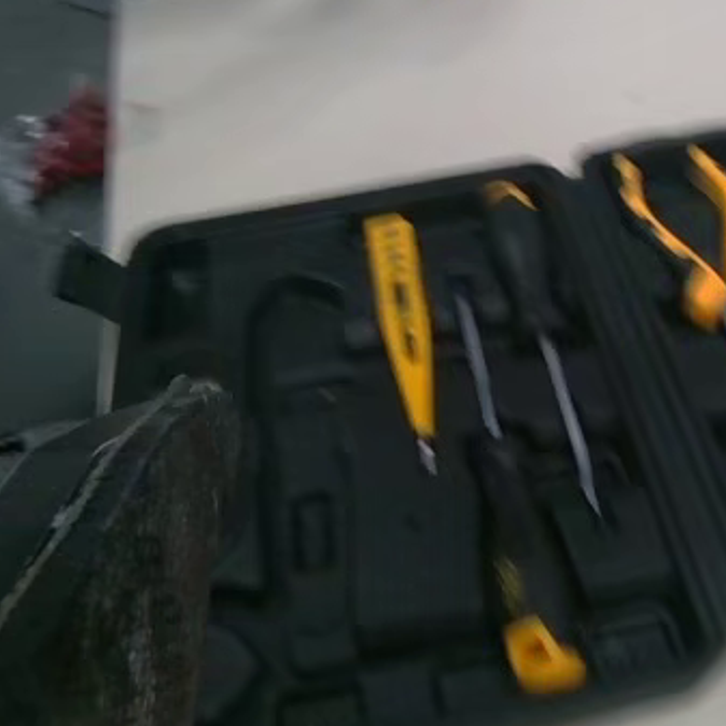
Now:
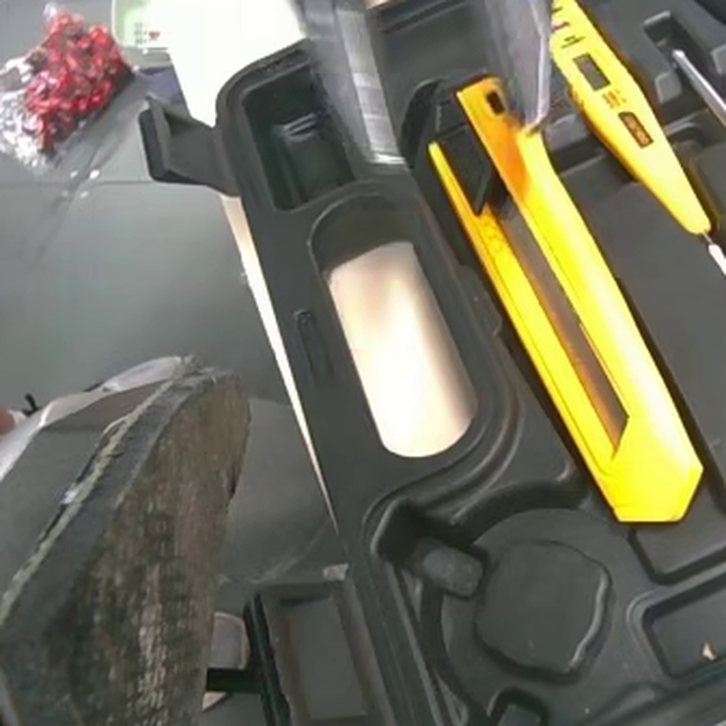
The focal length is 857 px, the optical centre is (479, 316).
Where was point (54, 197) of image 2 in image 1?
[31, 246]
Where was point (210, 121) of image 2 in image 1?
[120, 259]
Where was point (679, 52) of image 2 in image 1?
[462, 300]
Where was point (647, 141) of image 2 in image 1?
[417, 359]
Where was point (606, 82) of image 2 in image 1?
[408, 308]
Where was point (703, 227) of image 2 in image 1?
[428, 433]
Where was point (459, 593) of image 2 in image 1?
hidden
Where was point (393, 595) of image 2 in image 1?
hidden
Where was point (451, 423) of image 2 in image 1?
hidden
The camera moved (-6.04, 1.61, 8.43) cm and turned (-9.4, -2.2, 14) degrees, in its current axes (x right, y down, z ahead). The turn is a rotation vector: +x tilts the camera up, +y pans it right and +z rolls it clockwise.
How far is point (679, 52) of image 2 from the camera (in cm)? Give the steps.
In image 1: (462, 300)
Lens distortion: small
With the camera's turn undone = (462, 300) rotated by (9.4, 2.2, -14) degrees = (474, 160)
Shift in x = 474 - 679 = -205 px
Pixels from centre = 474 - 479 = -5 px
Depth = (focal length * move right - pixels from centre * move ahead) / shift = (857 * (-6.04) - (-5) * 8.43) / (-205) = (-5176.28 - (-42.15)) / (-205) = -5134.13 / (-205) = 25.0 cm
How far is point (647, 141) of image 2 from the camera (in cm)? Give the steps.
In image 1: (417, 359)
Lens distortion: small
With the camera's turn undone = (417, 359) rotated by (9.4, 2.2, -14) degrees = (445, 229)
Shift in x = 445 - 647 = -202 px
Pixels from centre = 445 - 479 = -34 px
Depth = (focal length * move right - pixels from centre * move ahead) / shift = (857 * (-6.04) - (-34) * 8.43) / (-202) = (-5176.28 - (-286.62)) / (-202) = -4889.66 / (-202) = 24.2 cm
